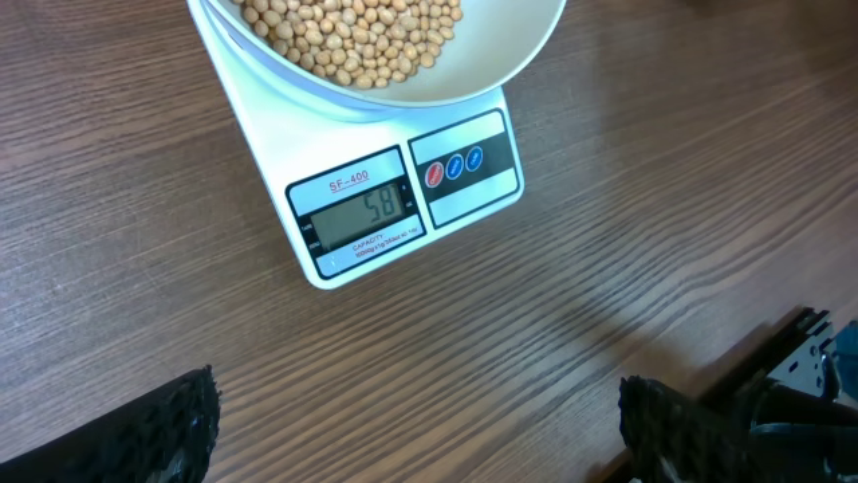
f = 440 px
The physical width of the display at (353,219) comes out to 0.02 meters.
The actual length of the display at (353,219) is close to 0.05 meters.
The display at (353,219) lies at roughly 0.24 meters from the camera.
